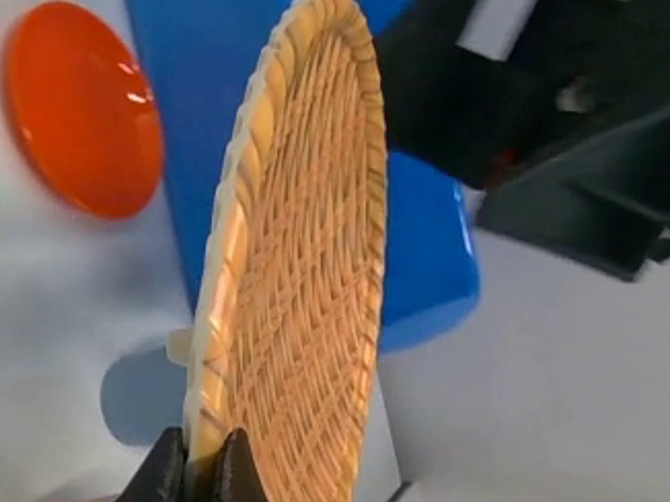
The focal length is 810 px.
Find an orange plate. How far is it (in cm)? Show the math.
Pixel: (83, 114)
Edge pixels: (33, 11), (133, 212)
Size in the image = sqrt((133 - 33)^2 + (212 - 11)^2) = 225 px
Physical size: about 14.6 cm
Depth = focal length * physical size / size in the image = 810 * 14.6 / 225 = 52.6 cm
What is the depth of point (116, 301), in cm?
56.9
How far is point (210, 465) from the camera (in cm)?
12.4
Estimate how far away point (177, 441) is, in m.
0.133
